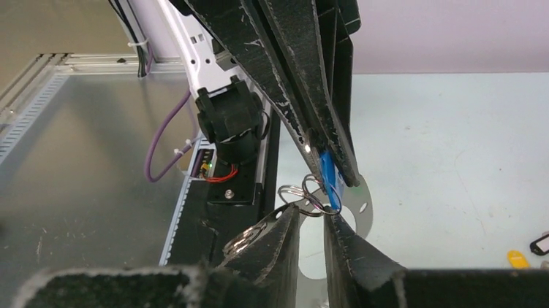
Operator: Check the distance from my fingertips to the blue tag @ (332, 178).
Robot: 30 mm
